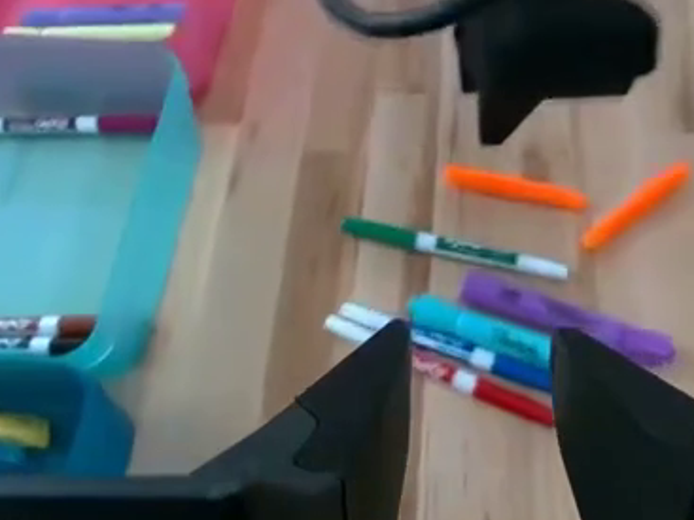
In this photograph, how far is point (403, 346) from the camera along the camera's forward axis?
0.313ft

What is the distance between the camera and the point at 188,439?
341 millimetres

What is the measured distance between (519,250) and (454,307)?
0.192 ft

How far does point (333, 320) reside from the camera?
35.1 centimetres

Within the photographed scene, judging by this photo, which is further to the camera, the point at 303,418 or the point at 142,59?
the point at 142,59

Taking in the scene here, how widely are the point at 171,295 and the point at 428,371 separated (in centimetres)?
15.8

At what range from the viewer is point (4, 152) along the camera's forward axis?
0.431m

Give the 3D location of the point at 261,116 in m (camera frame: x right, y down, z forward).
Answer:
(-0.055, -0.097, 0.423)

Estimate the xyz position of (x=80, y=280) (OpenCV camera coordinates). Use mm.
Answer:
(-155, 12, 387)

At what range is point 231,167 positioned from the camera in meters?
0.409

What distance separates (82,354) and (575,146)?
12.04 inches

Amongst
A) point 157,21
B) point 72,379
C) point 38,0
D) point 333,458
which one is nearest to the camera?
point 333,458

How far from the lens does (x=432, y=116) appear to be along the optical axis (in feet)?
1.336

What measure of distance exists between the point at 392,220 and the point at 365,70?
120 millimetres

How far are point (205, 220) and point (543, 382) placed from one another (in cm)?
22.5

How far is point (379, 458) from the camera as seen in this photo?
7.3 cm

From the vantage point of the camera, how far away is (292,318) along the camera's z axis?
0.361 m

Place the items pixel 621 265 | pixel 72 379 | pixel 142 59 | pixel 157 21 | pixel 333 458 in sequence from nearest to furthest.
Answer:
pixel 333 458, pixel 72 379, pixel 621 265, pixel 142 59, pixel 157 21

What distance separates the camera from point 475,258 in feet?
1.163

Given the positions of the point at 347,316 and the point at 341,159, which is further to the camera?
the point at 341,159

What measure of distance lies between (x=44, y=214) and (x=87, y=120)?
6.6 cm

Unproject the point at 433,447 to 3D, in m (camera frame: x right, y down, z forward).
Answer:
(0.047, 0.099, 0.322)

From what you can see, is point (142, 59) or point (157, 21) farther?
point (157, 21)
